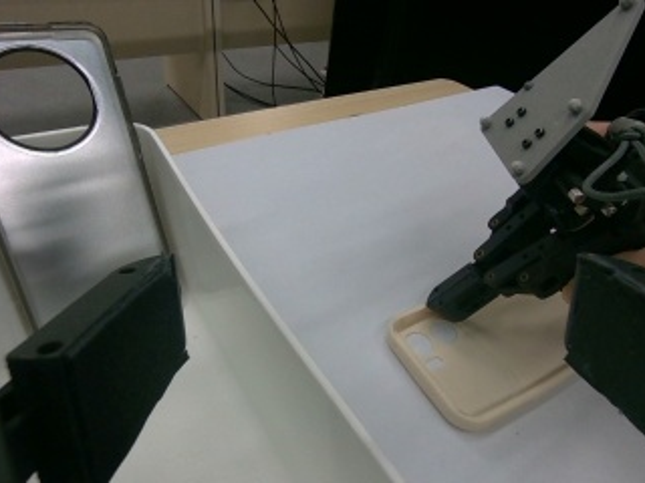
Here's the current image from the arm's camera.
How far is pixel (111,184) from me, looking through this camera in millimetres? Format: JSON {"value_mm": 255}
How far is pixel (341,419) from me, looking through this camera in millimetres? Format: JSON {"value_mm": 139}
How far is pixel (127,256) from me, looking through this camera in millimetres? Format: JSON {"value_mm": 263}
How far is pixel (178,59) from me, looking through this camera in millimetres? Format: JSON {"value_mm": 1886}
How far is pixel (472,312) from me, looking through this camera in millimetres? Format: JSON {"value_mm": 271}
